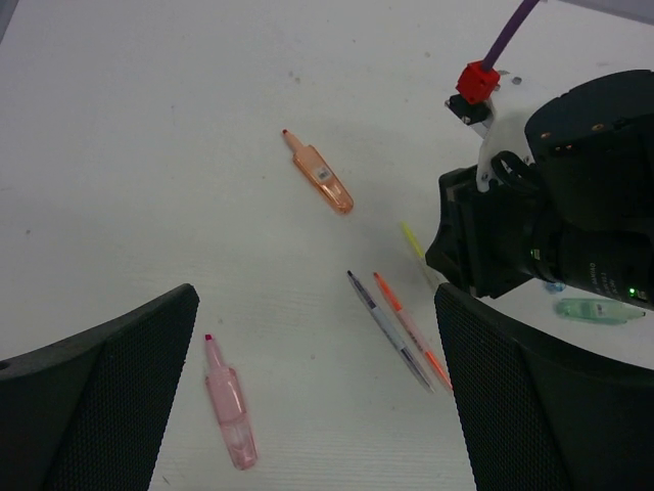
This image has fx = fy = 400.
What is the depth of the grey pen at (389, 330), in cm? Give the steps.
Physical span ≈ 14.3 cm
Edge pixels: (347, 272), (433, 391)
Span in pixels = sqrt((433 - 347)^2 + (391 - 272)^2) = 147 px
Distance from the camera = focal length * physical span / span in pixels = 400 * 14.3 / 147 = 38.9 cm
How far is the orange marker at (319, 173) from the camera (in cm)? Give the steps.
Physical span ≈ 11.4 cm
Edge pixels: (284, 129), (349, 211)
Span in pixels = sqrt((349 - 284)^2 + (211 - 129)^2) = 105 px
Distance from the camera = focal length * physical span / span in pixels = 400 * 11.4 / 105 = 43.4 cm
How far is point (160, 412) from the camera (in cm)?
12.0
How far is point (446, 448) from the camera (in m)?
0.377
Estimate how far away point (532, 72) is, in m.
0.539
